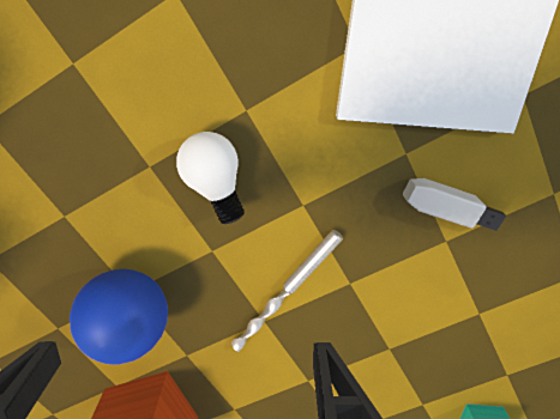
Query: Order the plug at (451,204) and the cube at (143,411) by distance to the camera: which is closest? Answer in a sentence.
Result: The nearer one is the plug.
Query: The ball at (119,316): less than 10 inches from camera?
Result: Yes
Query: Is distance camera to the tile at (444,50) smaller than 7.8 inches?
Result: Yes
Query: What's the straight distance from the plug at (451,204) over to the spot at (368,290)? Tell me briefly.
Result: Around 2.4 inches, point to point.
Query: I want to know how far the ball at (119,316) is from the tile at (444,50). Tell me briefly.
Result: About 6.5 inches, straight-line.
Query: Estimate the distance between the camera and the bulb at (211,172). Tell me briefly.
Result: Somewhere near 6.3 inches.
